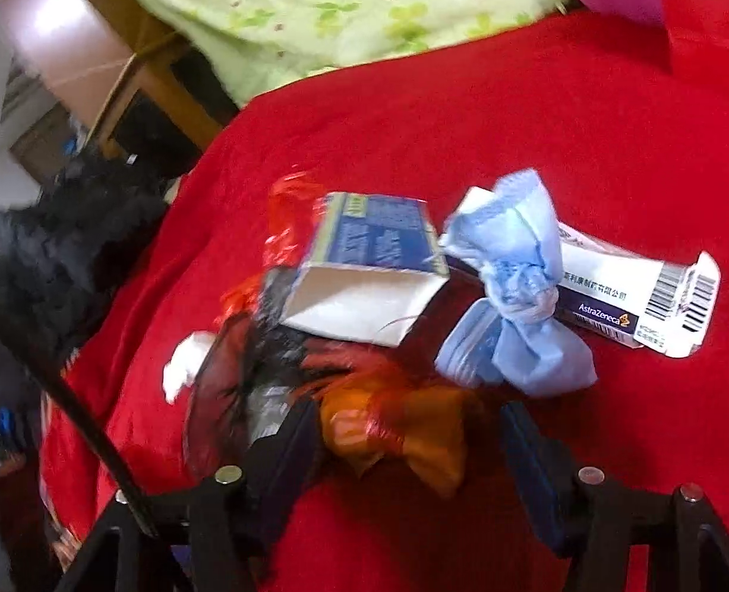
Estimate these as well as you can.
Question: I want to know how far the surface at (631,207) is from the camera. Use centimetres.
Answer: 14.0

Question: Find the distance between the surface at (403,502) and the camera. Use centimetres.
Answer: 13.0

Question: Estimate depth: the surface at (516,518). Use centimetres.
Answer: 10.2

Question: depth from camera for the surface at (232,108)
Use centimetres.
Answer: 94.6

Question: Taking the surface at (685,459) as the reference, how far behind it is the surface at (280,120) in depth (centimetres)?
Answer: 46.6

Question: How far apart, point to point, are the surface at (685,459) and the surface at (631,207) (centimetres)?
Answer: 12.1

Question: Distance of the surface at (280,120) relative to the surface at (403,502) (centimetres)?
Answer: 57.8

